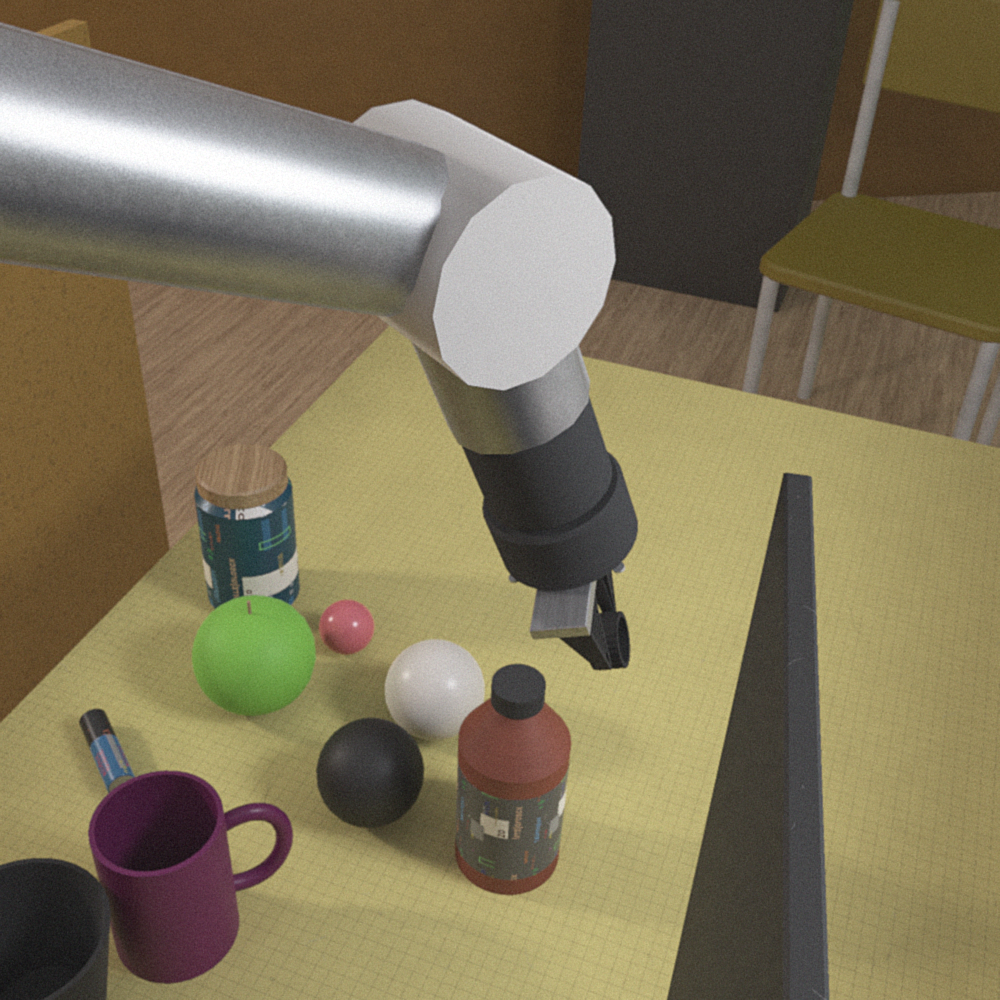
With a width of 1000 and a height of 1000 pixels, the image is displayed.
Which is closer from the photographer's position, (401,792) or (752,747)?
(752,747)

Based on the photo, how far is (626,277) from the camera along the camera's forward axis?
3.014 metres

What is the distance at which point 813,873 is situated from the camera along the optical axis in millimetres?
229

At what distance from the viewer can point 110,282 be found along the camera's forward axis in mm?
1393

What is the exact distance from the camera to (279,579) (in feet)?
2.891

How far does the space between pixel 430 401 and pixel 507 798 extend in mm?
564

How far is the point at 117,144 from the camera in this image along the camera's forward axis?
0.903 ft

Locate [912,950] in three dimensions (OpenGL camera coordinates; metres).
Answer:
(0.239, -0.262, -0.697)

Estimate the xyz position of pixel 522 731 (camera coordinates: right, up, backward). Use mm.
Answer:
(12, -126, -654)

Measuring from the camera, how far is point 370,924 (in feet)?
2.283

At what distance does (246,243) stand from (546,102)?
302.2 centimetres

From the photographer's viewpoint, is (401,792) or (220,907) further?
(401,792)

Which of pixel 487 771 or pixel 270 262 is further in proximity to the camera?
pixel 487 771

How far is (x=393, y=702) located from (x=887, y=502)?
0.509m

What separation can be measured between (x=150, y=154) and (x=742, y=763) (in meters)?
0.221

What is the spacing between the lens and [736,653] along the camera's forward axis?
89.2 cm

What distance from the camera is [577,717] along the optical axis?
2.734 ft
